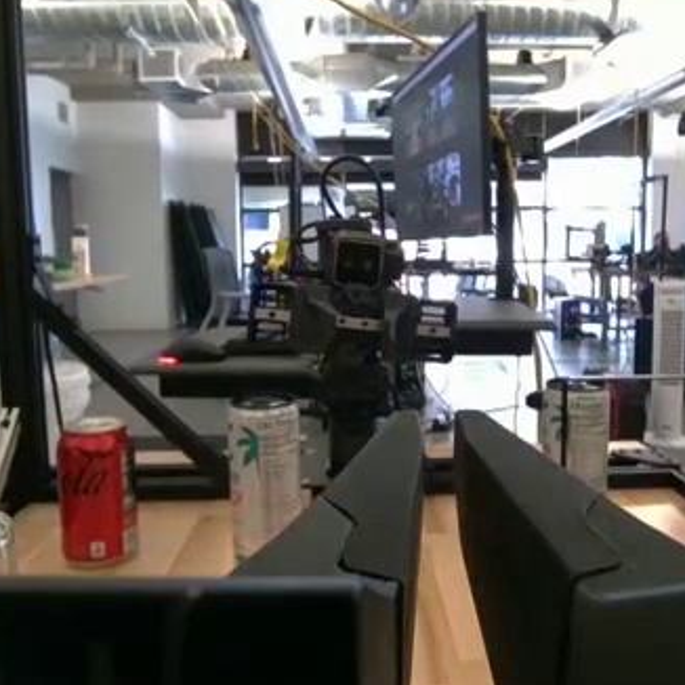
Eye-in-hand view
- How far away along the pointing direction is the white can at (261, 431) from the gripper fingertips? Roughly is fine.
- Moving straight along its axis, the tool tip reaches the level of the white can at (261, 431) after 0.37m.
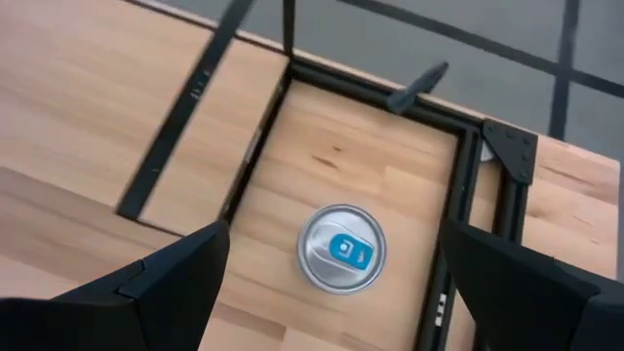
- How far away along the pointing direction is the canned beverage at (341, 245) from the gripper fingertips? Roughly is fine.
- Moving straight along its axis, the tool tip reaches the level of the canned beverage at (341, 245) after 0.16m.
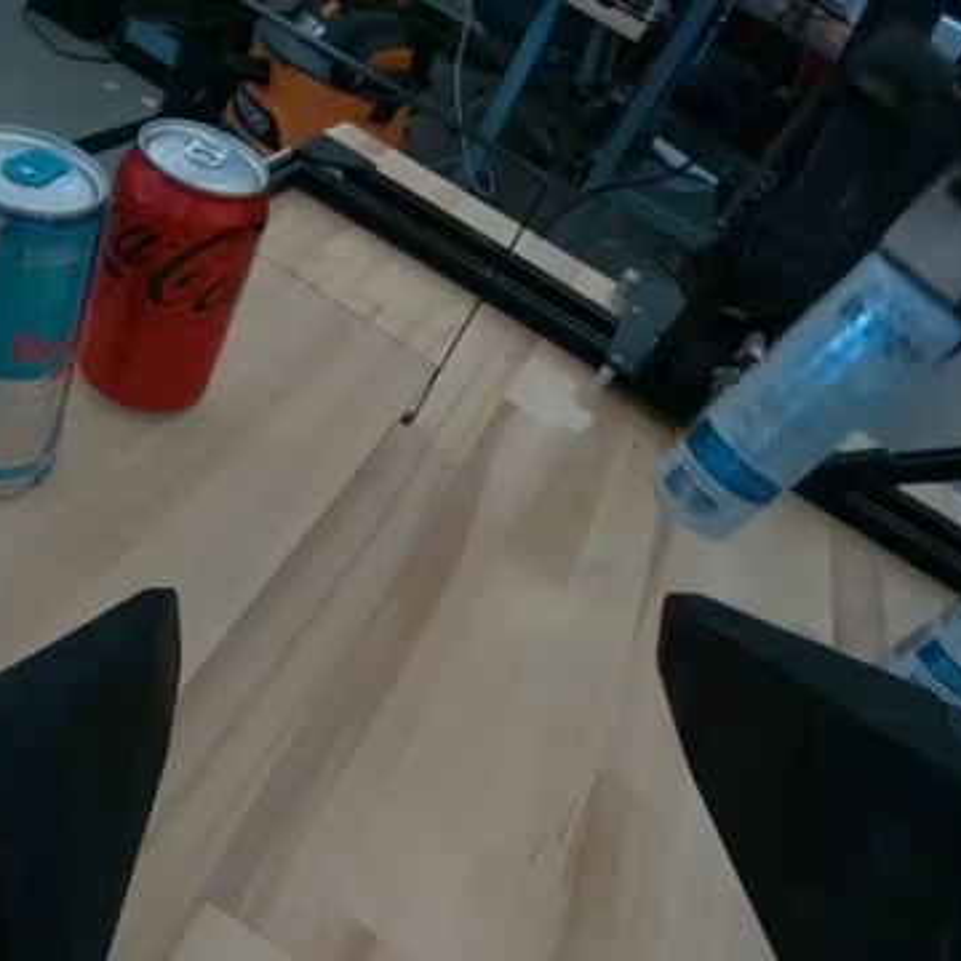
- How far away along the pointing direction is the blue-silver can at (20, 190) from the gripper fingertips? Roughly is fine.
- Moving straight along its axis, the tool tip reaches the level of the blue-silver can at (20, 190) after 0.19m.
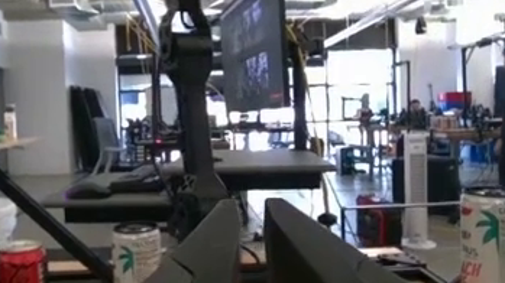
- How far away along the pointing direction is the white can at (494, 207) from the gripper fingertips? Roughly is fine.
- Moving straight along its axis, the tool tip reaches the level of the white can at (494, 207) after 0.29m.
